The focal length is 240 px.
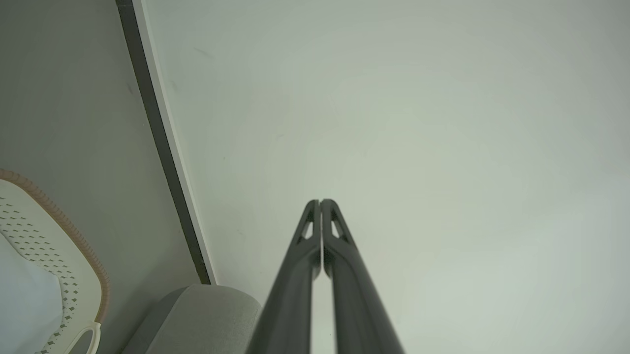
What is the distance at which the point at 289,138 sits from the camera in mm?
682

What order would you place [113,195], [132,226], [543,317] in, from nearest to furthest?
[113,195] → [132,226] → [543,317]

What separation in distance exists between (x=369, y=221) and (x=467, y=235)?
0.339 metres

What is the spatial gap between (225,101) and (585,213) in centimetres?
117.3

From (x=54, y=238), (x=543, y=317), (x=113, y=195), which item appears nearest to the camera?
(x=54, y=238)

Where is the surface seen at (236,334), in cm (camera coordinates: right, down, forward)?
(-19.8, 36.7, 59.1)

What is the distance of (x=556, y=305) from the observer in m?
0.936

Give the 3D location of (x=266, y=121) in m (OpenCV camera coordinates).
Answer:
(-0.139, -0.183, 0.663)

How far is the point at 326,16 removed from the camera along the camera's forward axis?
1.772ft

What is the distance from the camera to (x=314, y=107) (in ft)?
2.095

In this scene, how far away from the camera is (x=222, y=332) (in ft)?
1.901

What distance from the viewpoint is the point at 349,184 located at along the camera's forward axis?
74.4 centimetres

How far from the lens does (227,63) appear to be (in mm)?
596

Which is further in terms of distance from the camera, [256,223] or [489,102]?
[256,223]

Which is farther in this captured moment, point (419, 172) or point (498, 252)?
point (498, 252)

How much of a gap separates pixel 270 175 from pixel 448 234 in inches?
24.73

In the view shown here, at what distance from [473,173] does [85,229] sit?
0.998 meters

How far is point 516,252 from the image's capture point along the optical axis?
834mm

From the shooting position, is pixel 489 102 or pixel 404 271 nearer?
pixel 489 102

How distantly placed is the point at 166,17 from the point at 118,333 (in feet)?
2.598

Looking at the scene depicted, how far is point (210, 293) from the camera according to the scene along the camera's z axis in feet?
2.223

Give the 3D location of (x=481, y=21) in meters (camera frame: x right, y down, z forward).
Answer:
(0.376, -0.381, 0.531)

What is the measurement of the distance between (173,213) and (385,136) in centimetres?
72.5
